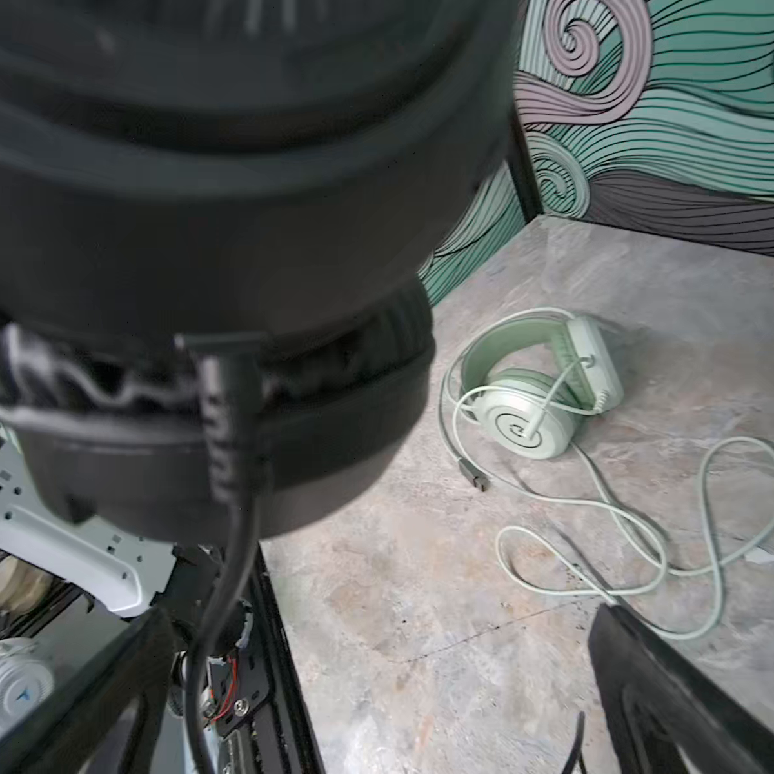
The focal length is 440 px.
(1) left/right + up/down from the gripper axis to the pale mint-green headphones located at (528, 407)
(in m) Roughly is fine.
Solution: Right by 0.15 metres, then down by 0.13 metres
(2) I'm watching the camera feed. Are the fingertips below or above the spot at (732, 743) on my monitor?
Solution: Above
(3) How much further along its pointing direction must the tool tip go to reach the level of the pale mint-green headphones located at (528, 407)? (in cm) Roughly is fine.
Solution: 32 centimetres
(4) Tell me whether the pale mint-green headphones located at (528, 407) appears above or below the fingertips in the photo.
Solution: Above
